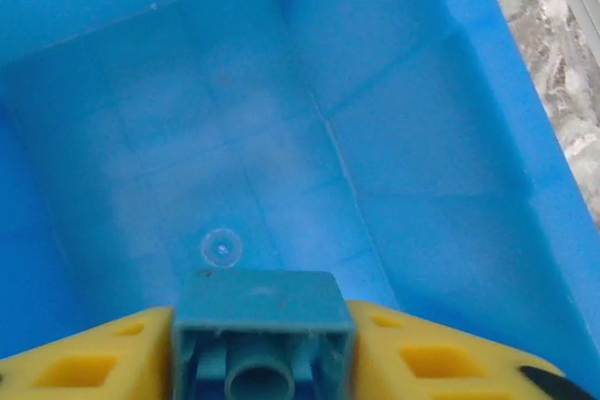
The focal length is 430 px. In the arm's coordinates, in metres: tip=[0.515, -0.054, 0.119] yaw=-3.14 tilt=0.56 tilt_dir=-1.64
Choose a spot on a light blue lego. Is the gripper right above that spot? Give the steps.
Light blue lego: pixel (263, 337)
Going straight down, the gripper lands at: (257, 324)
Gap right in the picture ≈ 0.000 m
Gap up in the picture ≈ 0.001 m
Picture right, in the arm's axes = (cos(yaw), sin(yaw)) = (cos(-3.14), sin(-3.14)) = (-1.000, -0.002)
Picture up, in the arm's axes = (-sin(yaw), cos(yaw)) = (0.002, -1.000)
Move = gap right × picture right + gap up × picture up = 0.000 × (-1.000, -0.002) + 0.001 × (0.002, -1.000) = (0.000, -0.001) m
New position = tip + move = (0.515, -0.054) + (0.000, -0.001) = (0.515, -0.055) m
Distance to move = √(0.000² + (-0.001)²) = 0.001 m
Lined up (within 0.02 m)? 0.001 < 0.02, so yes
